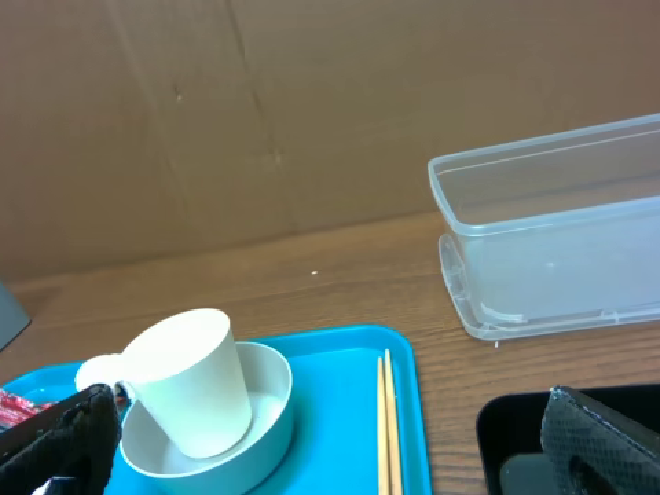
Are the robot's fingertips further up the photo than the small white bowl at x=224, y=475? Yes
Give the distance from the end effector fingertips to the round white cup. 214 millimeters
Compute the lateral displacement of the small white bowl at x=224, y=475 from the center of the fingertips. 64 millimeters to the left
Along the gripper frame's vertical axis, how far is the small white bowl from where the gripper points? 166 millimeters down
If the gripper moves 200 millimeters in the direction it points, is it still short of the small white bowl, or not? No
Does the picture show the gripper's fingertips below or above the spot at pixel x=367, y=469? Above
